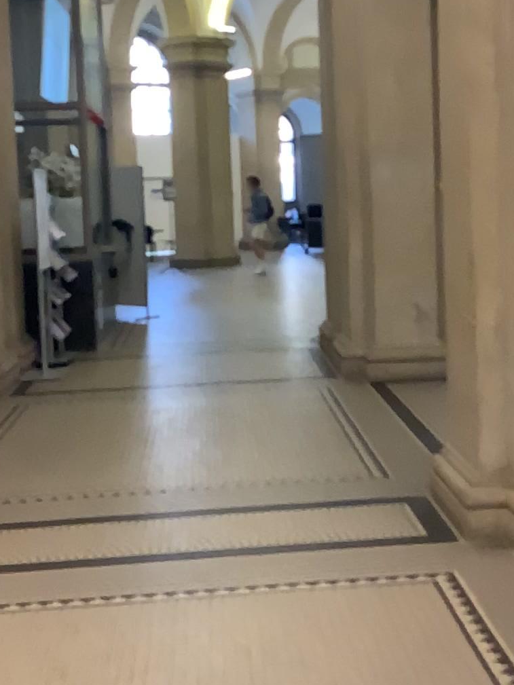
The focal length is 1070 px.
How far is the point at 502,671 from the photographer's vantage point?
11.5 feet

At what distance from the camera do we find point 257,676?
3555 millimetres

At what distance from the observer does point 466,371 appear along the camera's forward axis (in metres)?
4.94

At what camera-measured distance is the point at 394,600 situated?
4126 millimetres

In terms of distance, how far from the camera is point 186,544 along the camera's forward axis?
4768 millimetres

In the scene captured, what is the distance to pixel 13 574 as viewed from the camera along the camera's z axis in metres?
4.52

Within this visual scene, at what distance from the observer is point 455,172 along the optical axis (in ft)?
15.6
